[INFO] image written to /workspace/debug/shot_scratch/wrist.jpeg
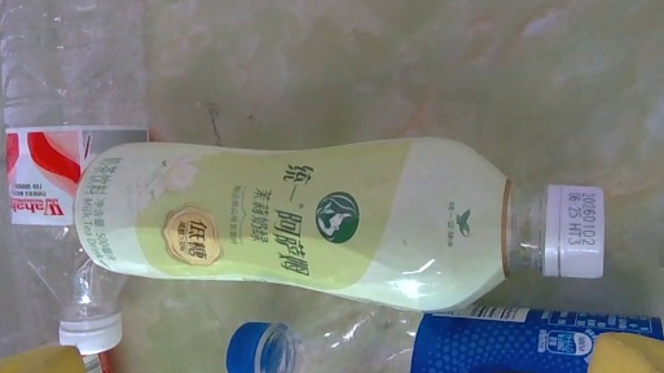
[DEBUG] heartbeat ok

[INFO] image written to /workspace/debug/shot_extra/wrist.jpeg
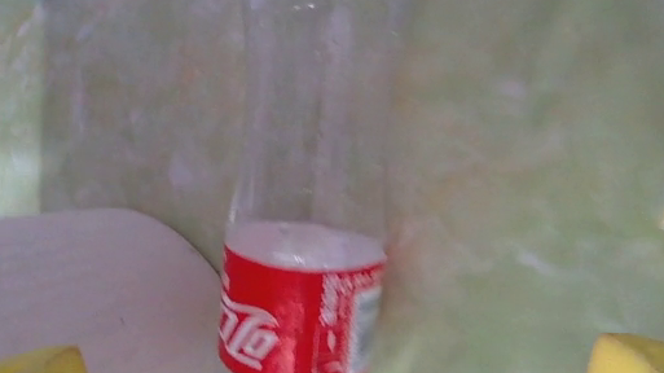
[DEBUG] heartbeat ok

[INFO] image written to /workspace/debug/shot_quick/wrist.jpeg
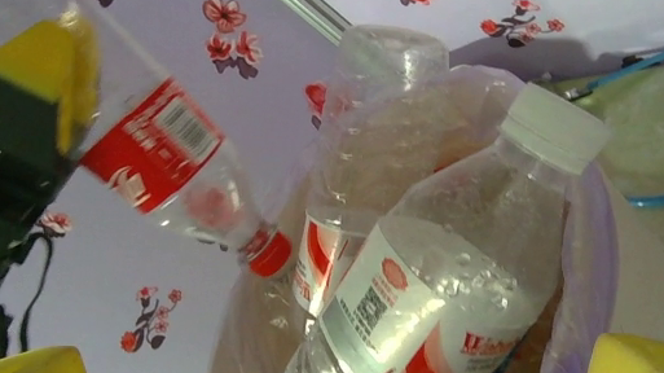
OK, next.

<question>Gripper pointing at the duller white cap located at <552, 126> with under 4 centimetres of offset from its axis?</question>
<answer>Nope.</answer>
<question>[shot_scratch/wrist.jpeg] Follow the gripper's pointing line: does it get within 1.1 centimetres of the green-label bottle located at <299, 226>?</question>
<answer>Nope.</answer>
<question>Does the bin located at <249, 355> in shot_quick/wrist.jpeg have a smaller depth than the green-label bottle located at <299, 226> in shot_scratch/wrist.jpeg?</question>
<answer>Nope.</answer>
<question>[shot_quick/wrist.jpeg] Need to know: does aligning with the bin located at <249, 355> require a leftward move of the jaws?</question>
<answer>Yep.</answer>
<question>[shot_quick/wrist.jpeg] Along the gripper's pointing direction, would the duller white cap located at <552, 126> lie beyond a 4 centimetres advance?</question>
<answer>Yep.</answer>
